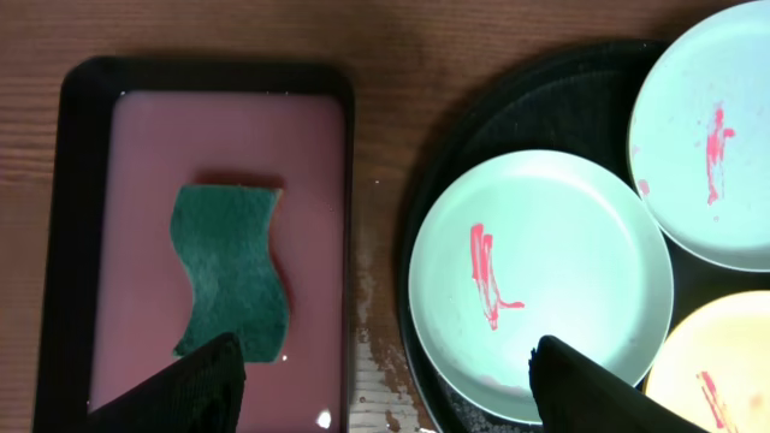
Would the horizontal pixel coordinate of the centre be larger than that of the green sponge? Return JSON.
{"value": "yes"}
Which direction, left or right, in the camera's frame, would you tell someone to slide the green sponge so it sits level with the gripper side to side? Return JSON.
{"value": "right"}
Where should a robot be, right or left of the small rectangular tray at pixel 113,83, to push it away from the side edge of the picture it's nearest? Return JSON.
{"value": "left"}
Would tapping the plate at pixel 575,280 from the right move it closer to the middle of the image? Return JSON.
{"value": "yes"}
